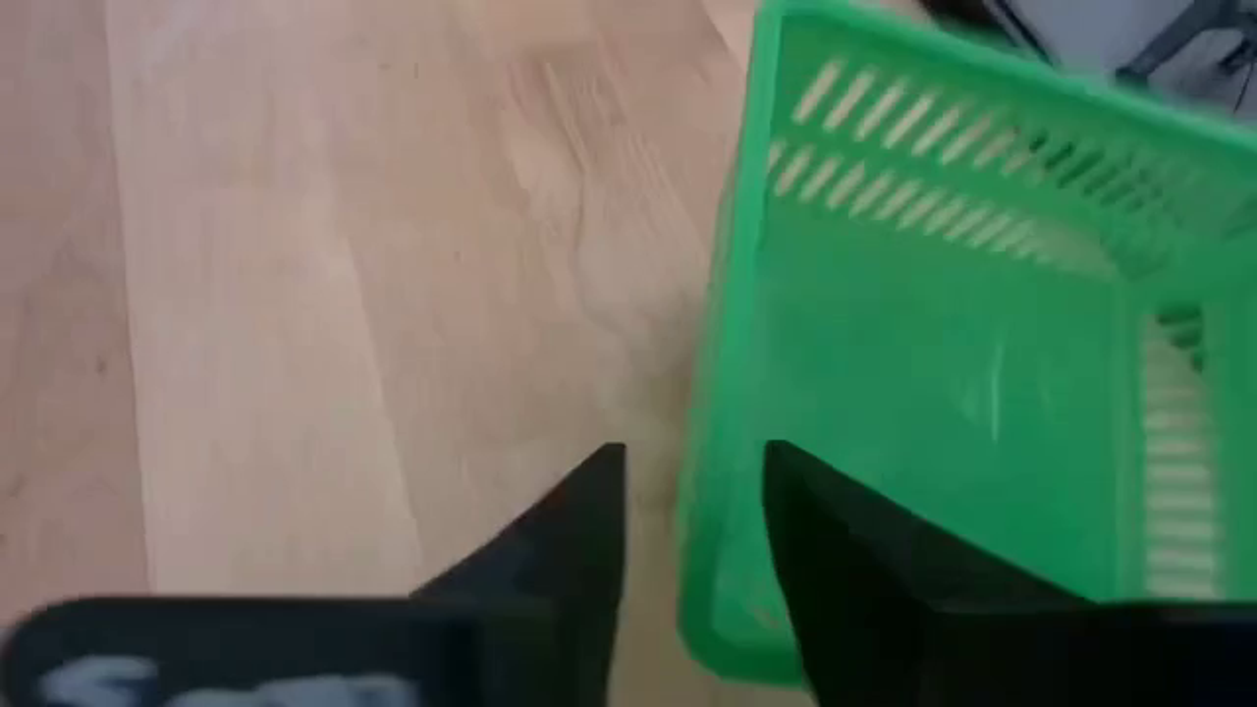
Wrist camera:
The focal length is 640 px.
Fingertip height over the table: 34 millimetres
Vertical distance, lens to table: 134 millimetres
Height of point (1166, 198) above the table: 53 millimetres
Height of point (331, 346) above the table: 0 millimetres
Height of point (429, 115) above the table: 0 millimetres
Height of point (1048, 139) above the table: 58 millimetres
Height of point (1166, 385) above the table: 21 millimetres
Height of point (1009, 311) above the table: 17 millimetres
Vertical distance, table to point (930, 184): 39 millimetres
